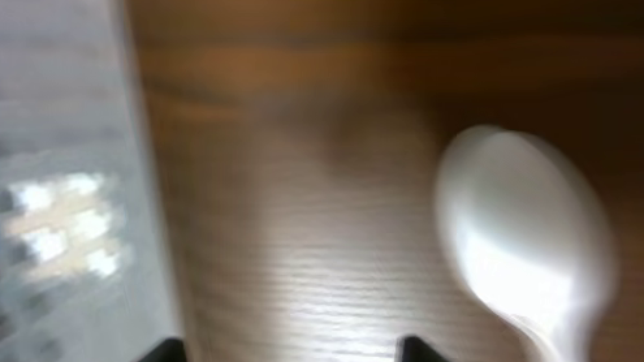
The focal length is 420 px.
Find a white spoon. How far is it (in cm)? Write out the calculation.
Position in the image: (526, 238)
Edge pixels: (501, 316), (611, 244)
Apparent size = √((611 - 501)² + (316 - 244)²) = 131 px
Physical size ≈ 3.9 cm
Depth = focal length × physical size / apparent size = 420 × 3.9 / 131 = 12.5 cm
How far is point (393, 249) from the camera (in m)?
0.14
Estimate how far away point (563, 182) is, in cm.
12.4
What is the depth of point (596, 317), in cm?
13.1
